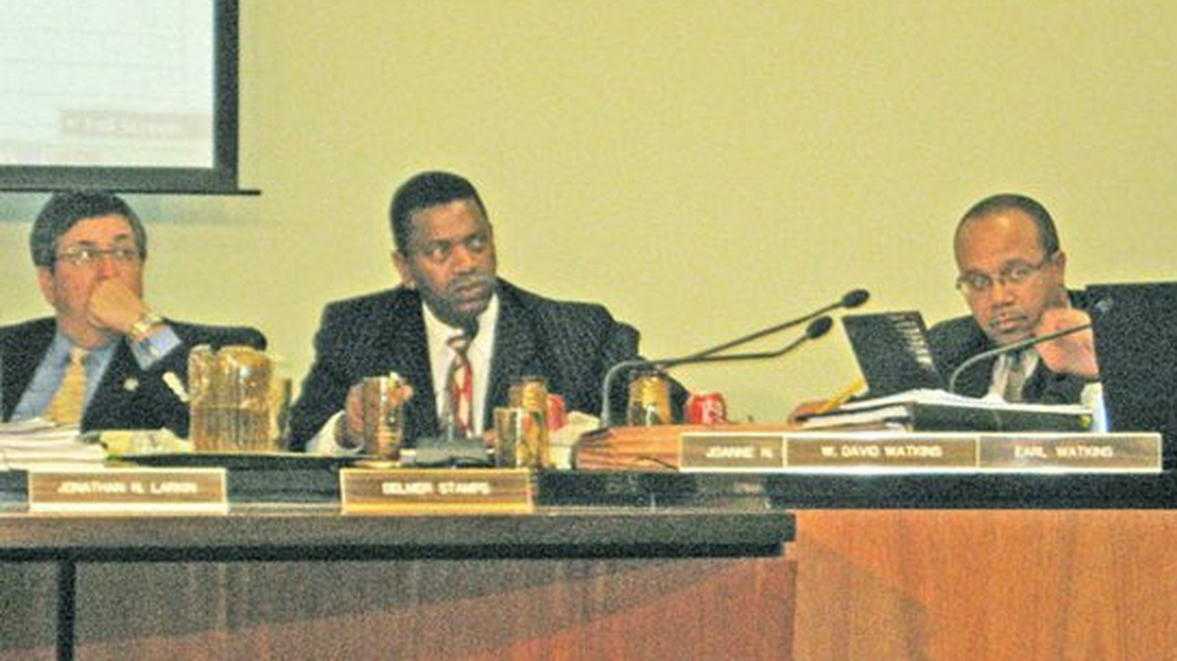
From the lens, the eyeglasses at <1004, 276> is about 426 cm away.
Lengthwise, the eyeglasses at <1004, 276> comes in at around 14 cm.
